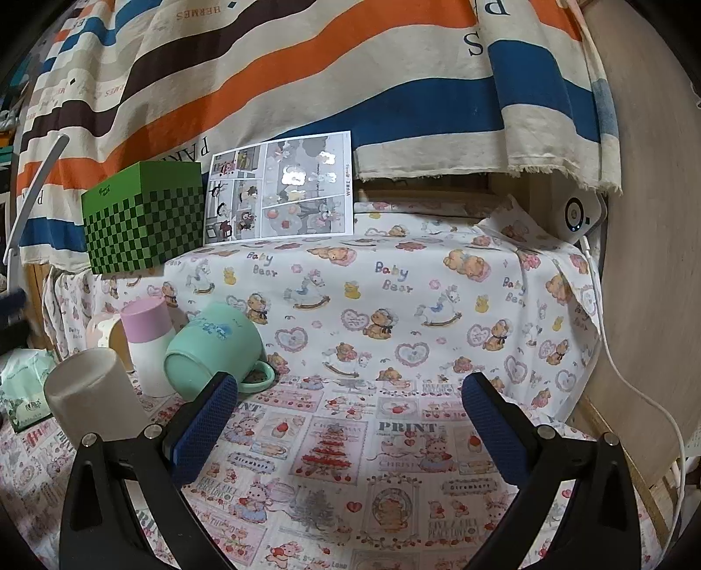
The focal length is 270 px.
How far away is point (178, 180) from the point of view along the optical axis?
292mm

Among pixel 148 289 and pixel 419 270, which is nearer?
pixel 419 270

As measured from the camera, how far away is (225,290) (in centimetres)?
28.1

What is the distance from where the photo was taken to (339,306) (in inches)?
10.73

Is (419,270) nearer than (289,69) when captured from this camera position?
Yes

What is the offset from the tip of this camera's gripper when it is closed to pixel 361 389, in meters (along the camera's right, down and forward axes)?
(0.011, 0.067, 0.158)

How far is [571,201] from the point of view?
0.240 metres

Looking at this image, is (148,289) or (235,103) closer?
(148,289)

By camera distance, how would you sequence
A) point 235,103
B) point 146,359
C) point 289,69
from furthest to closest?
point 235,103, point 289,69, point 146,359

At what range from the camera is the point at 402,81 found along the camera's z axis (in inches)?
8.92

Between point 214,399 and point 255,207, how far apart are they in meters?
0.327

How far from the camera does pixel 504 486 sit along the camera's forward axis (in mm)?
144

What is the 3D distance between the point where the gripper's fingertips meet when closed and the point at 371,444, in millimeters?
124

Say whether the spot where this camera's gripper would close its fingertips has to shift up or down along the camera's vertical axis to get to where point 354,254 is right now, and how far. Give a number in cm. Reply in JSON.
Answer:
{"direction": "up", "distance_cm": 7.5}

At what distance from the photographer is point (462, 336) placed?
0.875 ft

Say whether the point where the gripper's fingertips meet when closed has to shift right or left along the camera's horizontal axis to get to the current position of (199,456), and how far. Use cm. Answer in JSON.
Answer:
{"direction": "left", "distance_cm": 5.1}

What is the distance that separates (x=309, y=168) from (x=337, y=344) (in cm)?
24.6

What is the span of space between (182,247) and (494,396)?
38.6 cm

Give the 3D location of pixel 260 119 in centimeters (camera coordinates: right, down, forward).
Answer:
(-13.8, -27.2, 33.4)

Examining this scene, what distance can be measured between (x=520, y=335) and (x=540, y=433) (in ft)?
0.735

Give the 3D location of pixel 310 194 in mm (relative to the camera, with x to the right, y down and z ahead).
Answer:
(-55, -140, 350)

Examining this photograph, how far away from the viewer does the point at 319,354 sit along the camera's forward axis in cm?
30.0

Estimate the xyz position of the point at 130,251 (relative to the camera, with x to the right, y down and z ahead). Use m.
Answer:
(-0.285, -0.058, 0.259)

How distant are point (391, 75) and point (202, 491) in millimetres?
446

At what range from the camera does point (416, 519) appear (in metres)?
0.134

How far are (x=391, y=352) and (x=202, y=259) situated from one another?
0.240 meters

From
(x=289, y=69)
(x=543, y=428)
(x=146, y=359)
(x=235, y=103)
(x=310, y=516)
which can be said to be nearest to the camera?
(x=543, y=428)
